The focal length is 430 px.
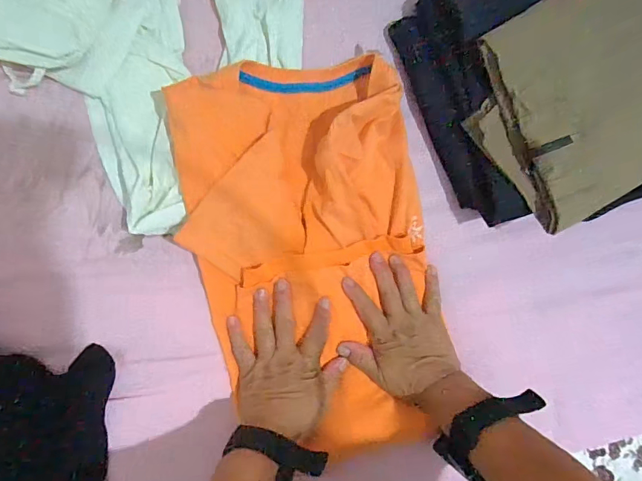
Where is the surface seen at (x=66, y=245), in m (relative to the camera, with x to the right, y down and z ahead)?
(-0.249, 0.005, 0.419)

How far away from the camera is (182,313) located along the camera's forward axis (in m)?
0.44

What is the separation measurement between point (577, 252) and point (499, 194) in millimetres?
131

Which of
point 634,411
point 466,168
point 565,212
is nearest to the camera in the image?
point 565,212

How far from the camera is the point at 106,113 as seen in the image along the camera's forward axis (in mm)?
411

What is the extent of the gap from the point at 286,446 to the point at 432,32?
42.3 centimetres

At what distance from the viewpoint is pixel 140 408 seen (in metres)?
0.42

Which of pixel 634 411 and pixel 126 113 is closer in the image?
pixel 126 113

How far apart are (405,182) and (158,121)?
0.26m

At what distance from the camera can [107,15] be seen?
40.1 cm

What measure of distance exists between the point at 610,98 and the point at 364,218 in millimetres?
261

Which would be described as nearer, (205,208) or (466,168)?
(205,208)

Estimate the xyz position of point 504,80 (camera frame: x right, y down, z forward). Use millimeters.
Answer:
(172, -151, 402)

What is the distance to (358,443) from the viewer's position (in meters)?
0.45

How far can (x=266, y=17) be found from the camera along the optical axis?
43.8 cm

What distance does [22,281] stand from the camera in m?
0.41

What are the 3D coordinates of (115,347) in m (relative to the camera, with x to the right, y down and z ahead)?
(-0.201, 0.104, 0.417)

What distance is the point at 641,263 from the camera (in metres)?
0.50

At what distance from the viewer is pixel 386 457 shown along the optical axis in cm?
44.8

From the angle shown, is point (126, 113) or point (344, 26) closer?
point (126, 113)

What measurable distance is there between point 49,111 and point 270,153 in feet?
0.71

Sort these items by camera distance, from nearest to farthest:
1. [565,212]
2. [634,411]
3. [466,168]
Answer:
[565,212] → [466,168] → [634,411]

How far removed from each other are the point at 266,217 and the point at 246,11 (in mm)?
209
